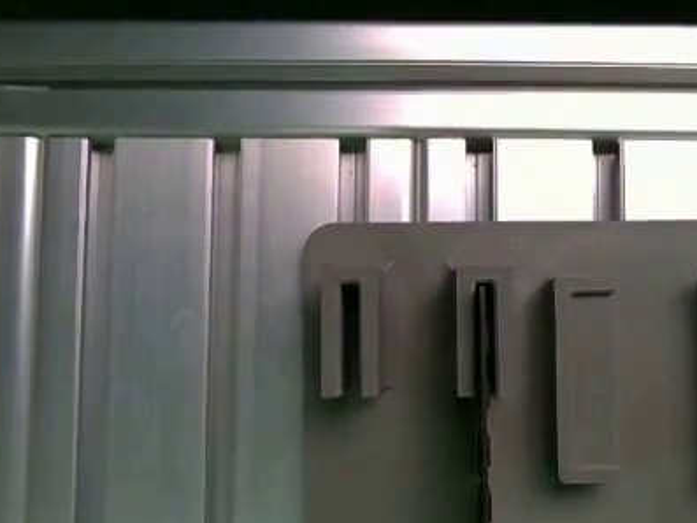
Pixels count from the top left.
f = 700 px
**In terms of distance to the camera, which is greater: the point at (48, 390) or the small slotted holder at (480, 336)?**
the point at (48, 390)

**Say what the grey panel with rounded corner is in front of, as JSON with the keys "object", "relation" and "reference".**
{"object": "grey panel", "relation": "in front of", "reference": "ribbed metal surface"}

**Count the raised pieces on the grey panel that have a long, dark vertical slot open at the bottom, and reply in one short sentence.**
There are two of them.

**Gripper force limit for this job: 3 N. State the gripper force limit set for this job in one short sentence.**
The gripper force limit is 3 N.

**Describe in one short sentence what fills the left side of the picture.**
It is a shiny silver metal surface with vertical ribs and grooves.

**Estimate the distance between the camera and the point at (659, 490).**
0.196 meters

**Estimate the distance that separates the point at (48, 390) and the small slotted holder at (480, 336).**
0.133 meters

